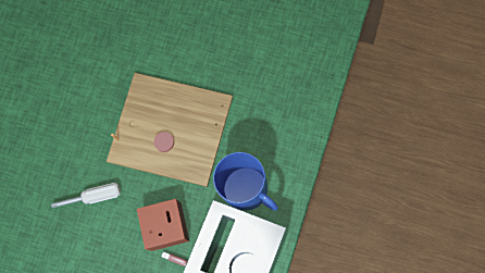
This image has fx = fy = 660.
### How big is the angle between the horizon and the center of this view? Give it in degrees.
74

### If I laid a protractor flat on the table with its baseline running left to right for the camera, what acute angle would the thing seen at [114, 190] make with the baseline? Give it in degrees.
13

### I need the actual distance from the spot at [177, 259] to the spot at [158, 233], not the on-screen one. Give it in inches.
2.4

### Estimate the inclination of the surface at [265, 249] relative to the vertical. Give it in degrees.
90

